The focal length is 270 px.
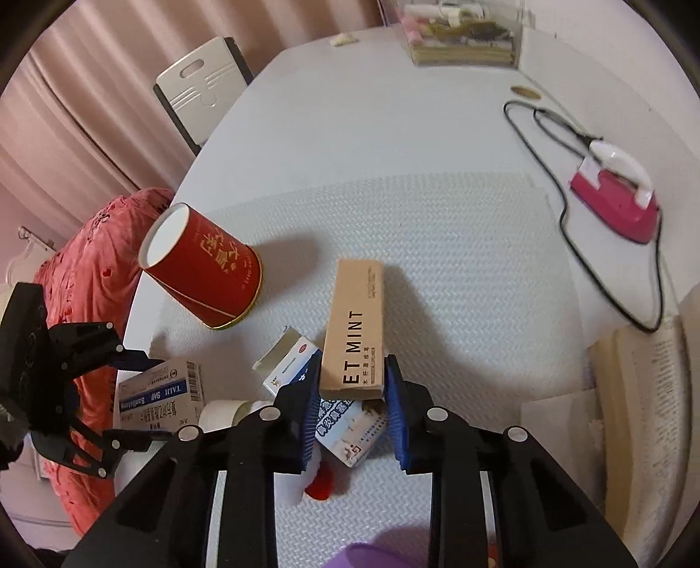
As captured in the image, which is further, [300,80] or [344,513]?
[300,80]

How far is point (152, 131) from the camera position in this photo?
93.2 cm

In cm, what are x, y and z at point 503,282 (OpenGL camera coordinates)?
(10.1, 1.0, -15.5)

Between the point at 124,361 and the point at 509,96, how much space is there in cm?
52.2

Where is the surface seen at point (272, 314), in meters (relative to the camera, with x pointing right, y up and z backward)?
(-0.055, -0.013, -0.191)

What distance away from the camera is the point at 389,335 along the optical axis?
0.162 m

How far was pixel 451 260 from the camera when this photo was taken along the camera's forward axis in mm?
171

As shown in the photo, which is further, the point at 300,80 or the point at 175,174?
the point at 175,174

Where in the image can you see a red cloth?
(88, 279)

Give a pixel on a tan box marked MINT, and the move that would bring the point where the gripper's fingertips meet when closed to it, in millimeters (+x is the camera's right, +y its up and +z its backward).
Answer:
(357, 323), offset (3, 24, 3)

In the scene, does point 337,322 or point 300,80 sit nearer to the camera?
point 337,322

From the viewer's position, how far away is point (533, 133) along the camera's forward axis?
20.3cm

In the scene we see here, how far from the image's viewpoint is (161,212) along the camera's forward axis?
39.62 inches

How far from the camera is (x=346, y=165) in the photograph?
0.238m

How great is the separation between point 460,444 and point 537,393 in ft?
0.329

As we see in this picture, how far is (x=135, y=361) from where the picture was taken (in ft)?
0.557

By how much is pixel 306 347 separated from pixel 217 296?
0.077 metres

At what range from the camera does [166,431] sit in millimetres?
148

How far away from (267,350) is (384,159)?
0.196 metres

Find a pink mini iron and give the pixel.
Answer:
[617, 192]
